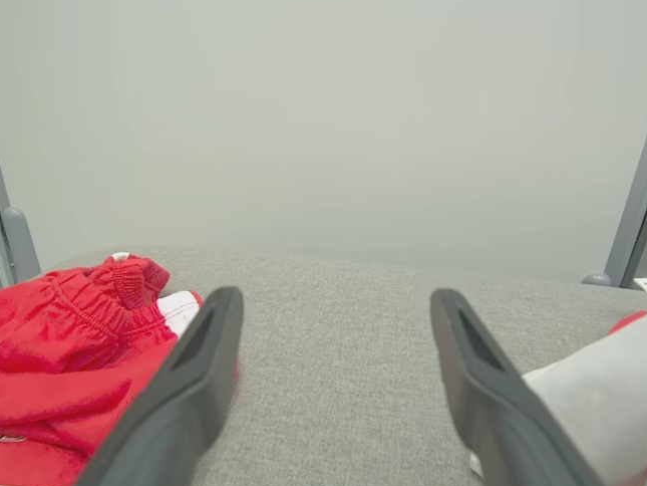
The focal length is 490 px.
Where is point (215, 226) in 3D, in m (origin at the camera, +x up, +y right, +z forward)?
(0.025, -0.171, 0.794)

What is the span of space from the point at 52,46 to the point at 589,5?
28.20 inches

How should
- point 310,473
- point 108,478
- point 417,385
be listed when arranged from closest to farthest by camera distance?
point 108,478 → point 310,473 → point 417,385

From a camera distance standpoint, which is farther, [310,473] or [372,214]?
[372,214]

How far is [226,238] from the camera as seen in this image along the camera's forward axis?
796 mm

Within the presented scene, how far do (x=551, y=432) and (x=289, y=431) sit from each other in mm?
204

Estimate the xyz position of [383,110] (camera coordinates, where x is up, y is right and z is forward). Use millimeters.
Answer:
(175, 81, 661)

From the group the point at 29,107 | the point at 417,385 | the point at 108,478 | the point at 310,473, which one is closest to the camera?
the point at 108,478

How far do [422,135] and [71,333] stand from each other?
1.694 ft

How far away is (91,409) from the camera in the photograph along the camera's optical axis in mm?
221

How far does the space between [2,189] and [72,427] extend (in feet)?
2.631

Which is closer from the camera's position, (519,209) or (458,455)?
(458,455)

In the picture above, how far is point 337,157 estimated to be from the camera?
0.701 m

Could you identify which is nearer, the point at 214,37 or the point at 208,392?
the point at 208,392

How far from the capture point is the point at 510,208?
2.208ft

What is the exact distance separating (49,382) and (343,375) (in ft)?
0.502

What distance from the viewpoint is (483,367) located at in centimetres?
8.0

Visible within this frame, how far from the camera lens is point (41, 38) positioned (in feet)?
2.395

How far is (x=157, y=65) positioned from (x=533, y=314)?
60.0 cm

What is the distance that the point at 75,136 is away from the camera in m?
0.784

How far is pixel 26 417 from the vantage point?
8.59 inches

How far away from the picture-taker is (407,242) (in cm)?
73.0

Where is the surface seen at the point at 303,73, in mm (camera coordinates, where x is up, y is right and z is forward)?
(224, -25, 666)
